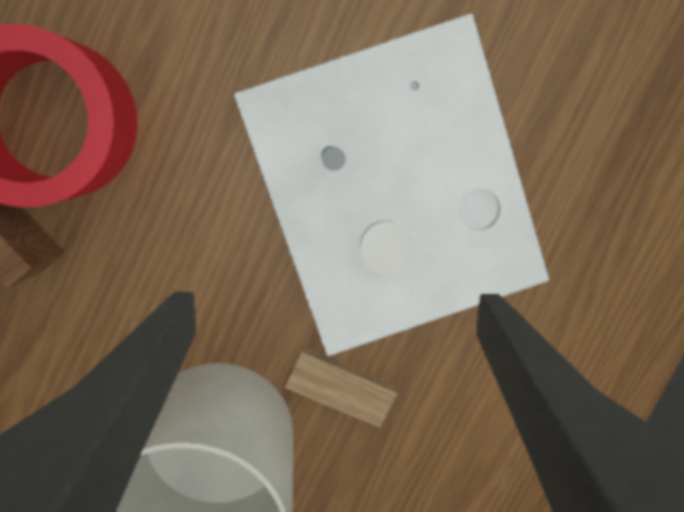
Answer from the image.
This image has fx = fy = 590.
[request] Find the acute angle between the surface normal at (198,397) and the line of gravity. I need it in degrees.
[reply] 88
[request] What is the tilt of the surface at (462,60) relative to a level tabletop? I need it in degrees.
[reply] 0
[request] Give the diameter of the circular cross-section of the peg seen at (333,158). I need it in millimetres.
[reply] 13
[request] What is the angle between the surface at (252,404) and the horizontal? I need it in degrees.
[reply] 88
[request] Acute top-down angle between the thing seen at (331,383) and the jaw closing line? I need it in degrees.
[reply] 25
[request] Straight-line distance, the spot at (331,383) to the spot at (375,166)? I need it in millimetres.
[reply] 153
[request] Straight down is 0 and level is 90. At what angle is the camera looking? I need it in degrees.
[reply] 12
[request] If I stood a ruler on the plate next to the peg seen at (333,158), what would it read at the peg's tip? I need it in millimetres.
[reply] 61
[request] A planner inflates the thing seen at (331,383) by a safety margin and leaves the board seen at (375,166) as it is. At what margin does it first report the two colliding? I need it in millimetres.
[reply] 4
